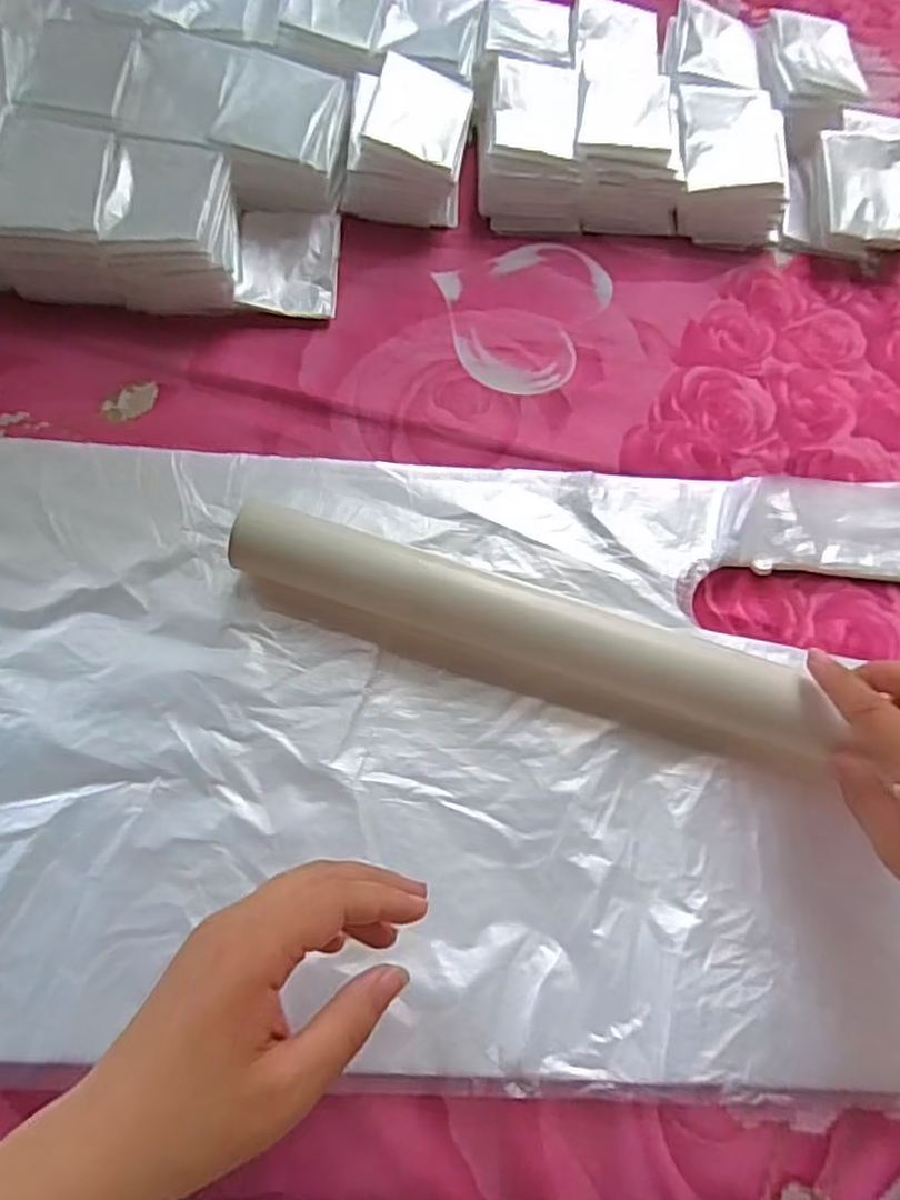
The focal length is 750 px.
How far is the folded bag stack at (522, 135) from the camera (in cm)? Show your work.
Opposite edges: (530, 61), (528, 234)
Physical size ≈ 12.2 cm
Apparent size = √((530 - 528)² + (234 - 61)²) = 173 px
Depth = focal length · physical size / apparent size = 750 · 12.2 / 173 = 52.9 cm
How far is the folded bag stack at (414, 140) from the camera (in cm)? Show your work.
Opposite edges: (413, 61), (391, 224)
Physical size ≈ 11.3 cm
Apparent size = √((413 - 391)² + (224 - 61)²) = 164 px
Depth = focal length · physical size / apparent size = 750 · 11.3 / 164 = 51.7 cm
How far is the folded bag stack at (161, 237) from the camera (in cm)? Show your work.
Opposite edges: (169, 143), (169, 315)
Physical size ≈ 10.9 cm
Apparent size = 315 - 143 = 172 px
Depth = focal length · physical size / apparent size = 750 · 10.9 / 172 = 47.5 cm
